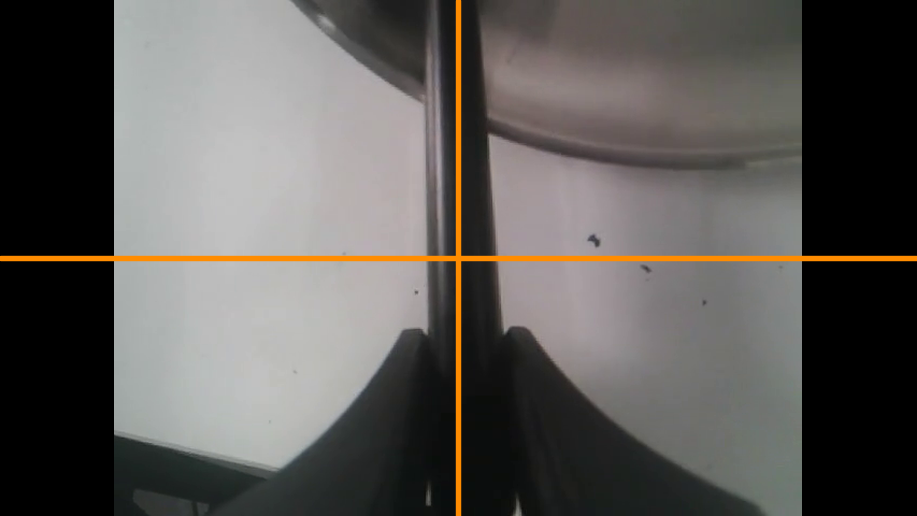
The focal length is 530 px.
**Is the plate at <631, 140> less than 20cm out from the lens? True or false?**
true

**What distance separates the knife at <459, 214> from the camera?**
10.6cm

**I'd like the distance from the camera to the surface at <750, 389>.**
13.3cm

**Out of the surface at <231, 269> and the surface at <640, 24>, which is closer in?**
the surface at <640, 24>

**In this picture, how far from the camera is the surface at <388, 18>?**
13.9cm

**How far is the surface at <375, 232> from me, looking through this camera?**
14.6cm

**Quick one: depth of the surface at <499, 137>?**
13.8cm

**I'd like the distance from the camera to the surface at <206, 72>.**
15.2cm

